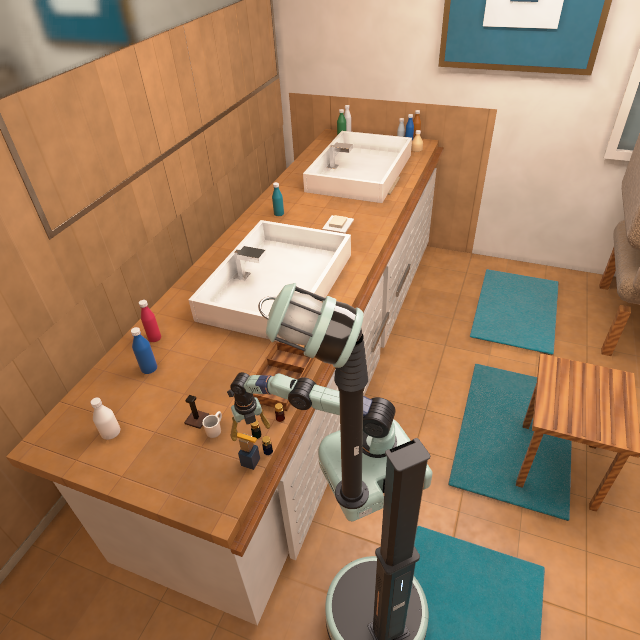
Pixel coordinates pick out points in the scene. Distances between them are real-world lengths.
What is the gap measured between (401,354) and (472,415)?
659 millimetres

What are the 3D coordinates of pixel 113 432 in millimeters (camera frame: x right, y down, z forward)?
(-762, 415, 1912)

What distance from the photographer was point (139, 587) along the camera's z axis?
2431 mm

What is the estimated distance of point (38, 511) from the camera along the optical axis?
261.6 cm

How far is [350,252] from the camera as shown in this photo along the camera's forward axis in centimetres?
276.2

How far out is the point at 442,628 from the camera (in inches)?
87.56

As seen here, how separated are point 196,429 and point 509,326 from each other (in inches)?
98.98

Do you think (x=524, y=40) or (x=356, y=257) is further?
(x=524, y=40)

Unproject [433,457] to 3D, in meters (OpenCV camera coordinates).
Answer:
(0.635, 0.769, 2.898)

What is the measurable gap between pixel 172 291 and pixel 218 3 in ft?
6.140

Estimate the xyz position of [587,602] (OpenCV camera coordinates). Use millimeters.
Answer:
(1187, 1254, 2298)

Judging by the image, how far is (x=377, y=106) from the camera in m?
3.922

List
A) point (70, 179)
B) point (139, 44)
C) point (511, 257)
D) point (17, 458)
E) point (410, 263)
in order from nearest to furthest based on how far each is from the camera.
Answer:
point (17, 458), point (70, 179), point (139, 44), point (410, 263), point (511, 257)

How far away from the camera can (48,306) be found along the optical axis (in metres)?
2.397

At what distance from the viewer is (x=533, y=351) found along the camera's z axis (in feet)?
11.462

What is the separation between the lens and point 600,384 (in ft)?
8.290

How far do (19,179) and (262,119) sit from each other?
220.1cm

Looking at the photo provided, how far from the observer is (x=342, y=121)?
3837 mm

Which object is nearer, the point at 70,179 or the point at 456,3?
the point at 70,179

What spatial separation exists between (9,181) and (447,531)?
252.3 cm

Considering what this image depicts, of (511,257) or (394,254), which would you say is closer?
(394,254)

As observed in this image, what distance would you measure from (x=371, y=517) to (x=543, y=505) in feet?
2.869

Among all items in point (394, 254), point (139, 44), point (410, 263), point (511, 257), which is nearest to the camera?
point (139, 44)
